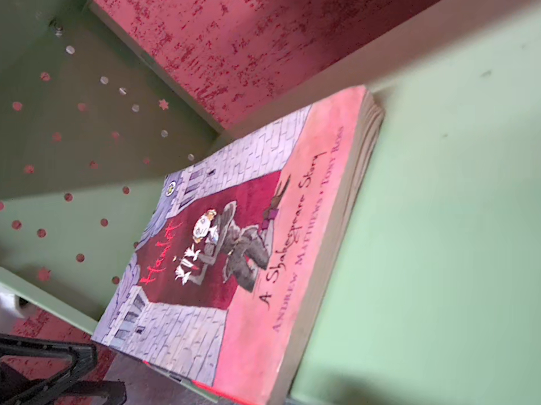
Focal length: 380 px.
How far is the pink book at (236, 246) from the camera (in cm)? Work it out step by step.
Real span ~ 13.2 cm
Edges: (184, 379), (289, 114)
Span in pixels = sqrt((289 - 184)**2 + (379 - 114)**2) = 285 px
Depth = focal length * real span / span in pixels = 380 * 13.2 / 285 = 17.6 cm
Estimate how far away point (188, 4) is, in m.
0.473
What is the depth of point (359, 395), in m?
0.103
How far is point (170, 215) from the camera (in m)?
0.276
